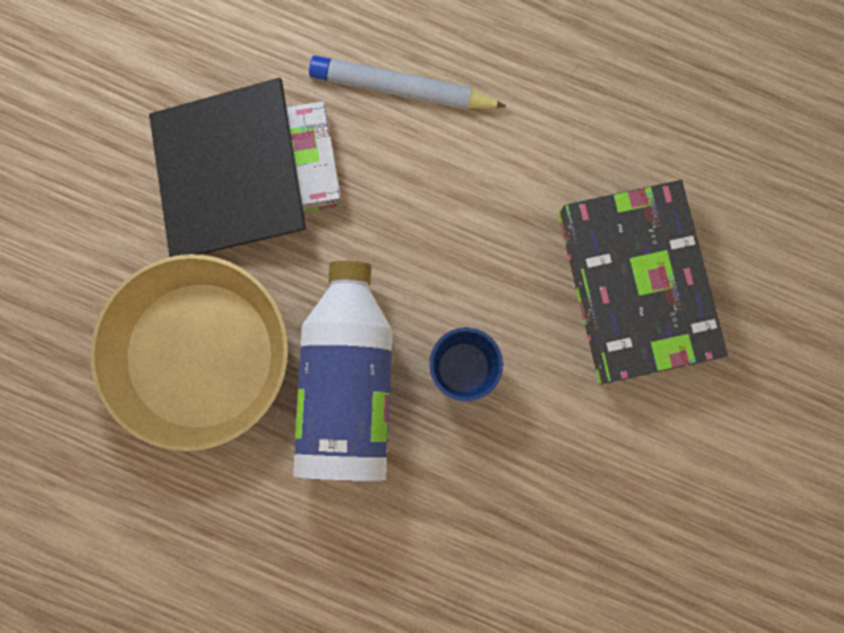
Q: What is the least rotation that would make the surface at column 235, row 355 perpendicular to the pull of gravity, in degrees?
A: 0°.
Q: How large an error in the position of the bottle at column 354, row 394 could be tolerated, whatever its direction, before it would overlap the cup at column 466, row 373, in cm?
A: 2.6 cm.
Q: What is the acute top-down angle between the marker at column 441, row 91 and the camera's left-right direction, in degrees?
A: 12°.
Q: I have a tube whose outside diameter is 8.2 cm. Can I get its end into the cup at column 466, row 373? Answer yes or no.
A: No.
